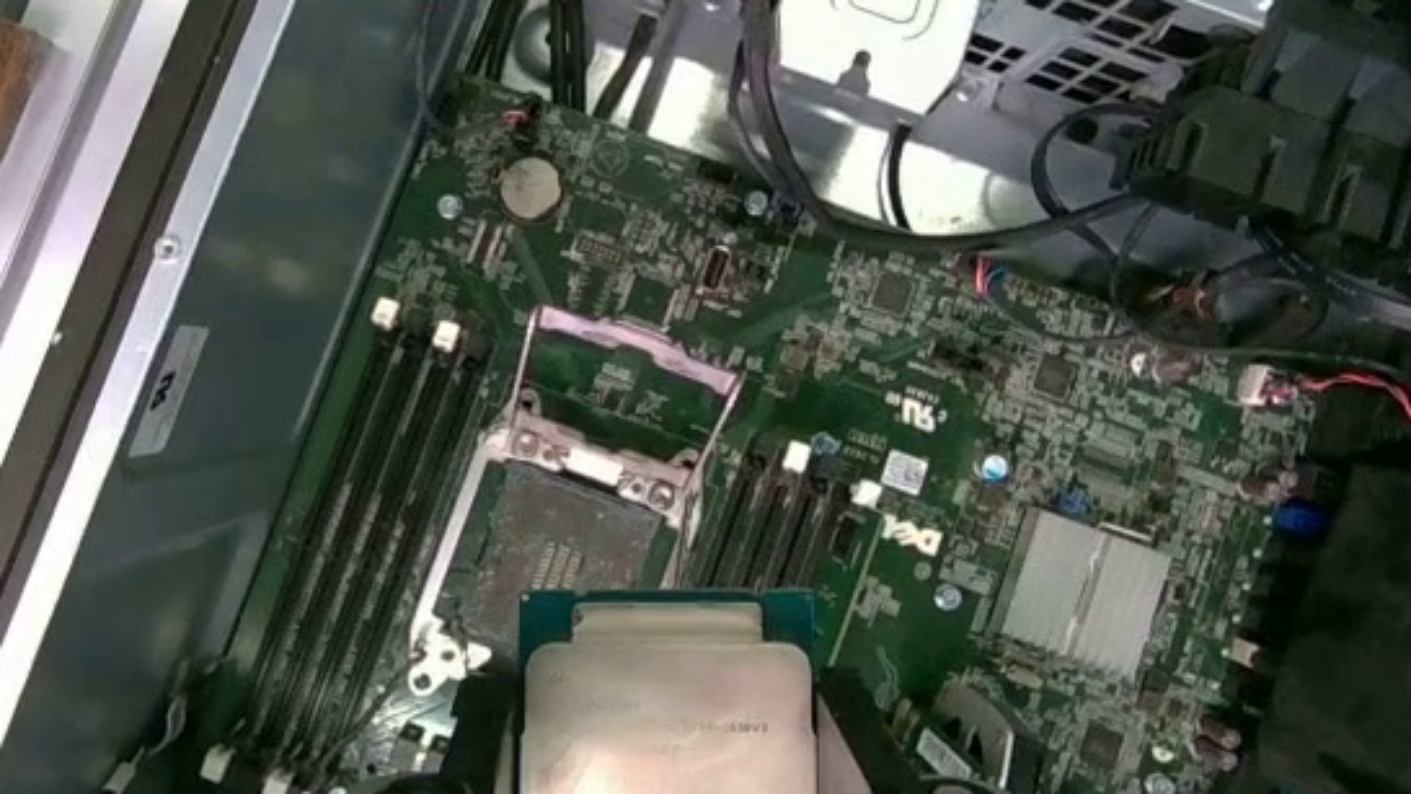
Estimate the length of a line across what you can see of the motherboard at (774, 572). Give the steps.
Real span ≈ 30.6 cm
Edges: (321, 408), (1237, 740)
Span in pixels = sqrt((1237 - 321)^2 + (740 - 408)^2) = 974 px
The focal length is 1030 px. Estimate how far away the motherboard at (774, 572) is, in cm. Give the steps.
Distance from the camera = focal length * real span / span in pixels = 1030 * 30.6 / 974 = 32.4 cm
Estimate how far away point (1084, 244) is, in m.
0.347
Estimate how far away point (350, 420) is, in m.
0.329
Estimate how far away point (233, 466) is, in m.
0.282
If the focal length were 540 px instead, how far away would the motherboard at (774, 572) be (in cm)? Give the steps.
Distance from the camera = focal length * real span / span in pixels = 540 * 30.6 / 974 = 17.0 cm
